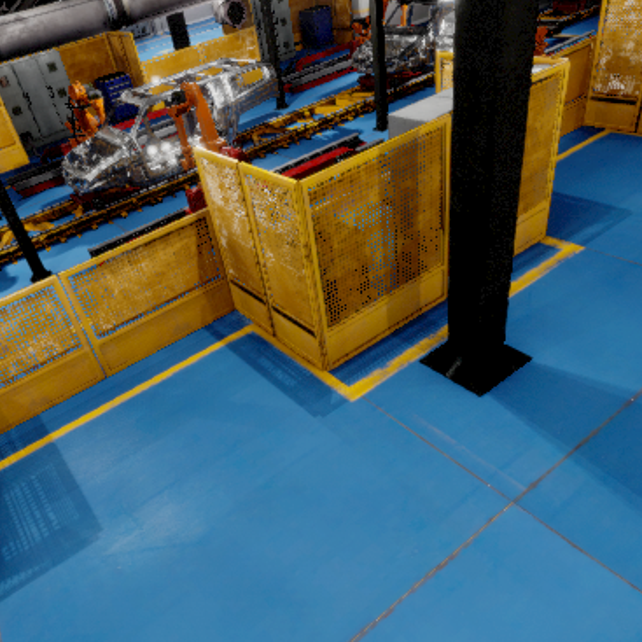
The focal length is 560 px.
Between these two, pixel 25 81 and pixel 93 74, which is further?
pixel 93 74

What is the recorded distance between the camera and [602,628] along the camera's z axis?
12.7 ft

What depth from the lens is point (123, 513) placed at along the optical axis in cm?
510

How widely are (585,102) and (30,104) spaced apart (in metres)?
14.2

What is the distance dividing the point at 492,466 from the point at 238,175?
381 cm

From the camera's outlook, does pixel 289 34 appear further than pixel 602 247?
Yes

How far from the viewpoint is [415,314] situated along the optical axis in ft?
23.2

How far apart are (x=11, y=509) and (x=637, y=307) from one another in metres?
7.17

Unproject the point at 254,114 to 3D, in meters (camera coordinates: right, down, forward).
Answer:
(-1.89, -5.55, 15.69)

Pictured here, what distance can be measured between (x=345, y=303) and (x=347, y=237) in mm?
763

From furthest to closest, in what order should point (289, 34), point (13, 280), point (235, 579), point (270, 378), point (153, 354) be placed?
point (289, 34) → point (13, 280) → point (153, 354) → point (270, 378) → point (235, 579)

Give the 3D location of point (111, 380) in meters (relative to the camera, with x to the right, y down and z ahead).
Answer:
(-2.67, 0.77, 6.83)

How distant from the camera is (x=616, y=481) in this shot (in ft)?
15.9

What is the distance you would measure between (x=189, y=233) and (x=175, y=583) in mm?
4131

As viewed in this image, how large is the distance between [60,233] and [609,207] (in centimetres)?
945

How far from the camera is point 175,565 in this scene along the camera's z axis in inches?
181

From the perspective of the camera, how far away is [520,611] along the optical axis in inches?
158

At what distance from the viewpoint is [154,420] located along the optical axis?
6.12 metres

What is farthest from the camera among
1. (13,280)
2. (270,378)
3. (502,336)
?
(13,280)

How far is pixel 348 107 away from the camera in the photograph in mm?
13972

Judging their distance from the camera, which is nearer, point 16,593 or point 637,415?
point 16,593

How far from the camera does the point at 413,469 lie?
5.17 meters

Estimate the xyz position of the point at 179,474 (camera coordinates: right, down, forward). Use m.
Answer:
(-1.44, 1.56, 5.43)
